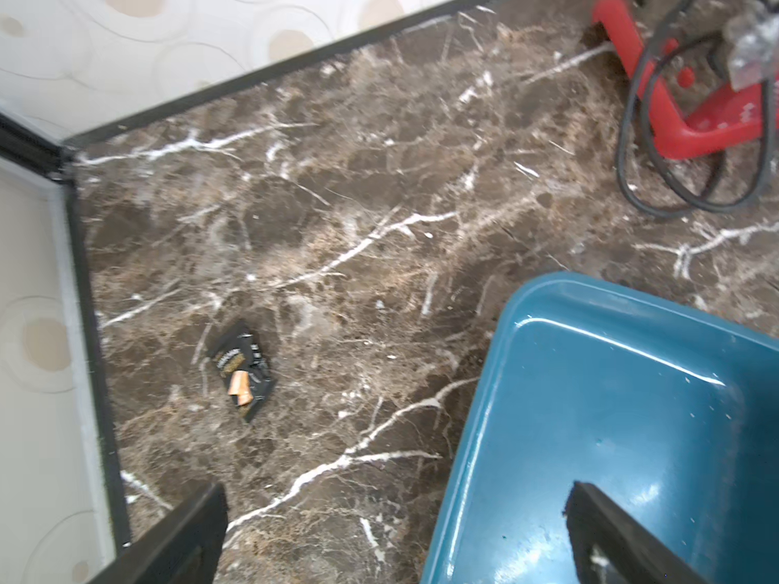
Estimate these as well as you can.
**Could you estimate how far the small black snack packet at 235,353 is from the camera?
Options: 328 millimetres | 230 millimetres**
328 millimetres

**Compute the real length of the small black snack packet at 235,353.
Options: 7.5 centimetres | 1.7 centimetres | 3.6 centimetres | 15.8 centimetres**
7.5 centimetres

